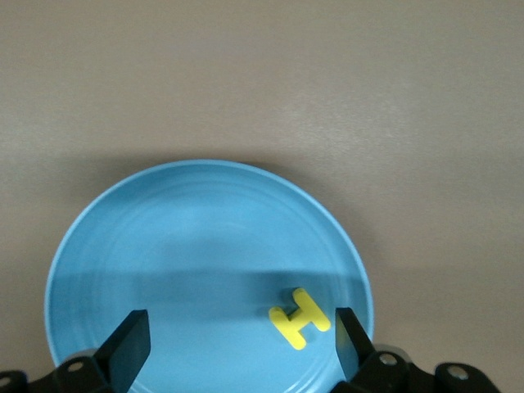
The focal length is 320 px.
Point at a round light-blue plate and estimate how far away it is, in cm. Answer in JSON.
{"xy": [123, 246], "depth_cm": 20.3}
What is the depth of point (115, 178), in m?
0.20
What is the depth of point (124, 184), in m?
0.18
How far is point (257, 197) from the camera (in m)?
0.20
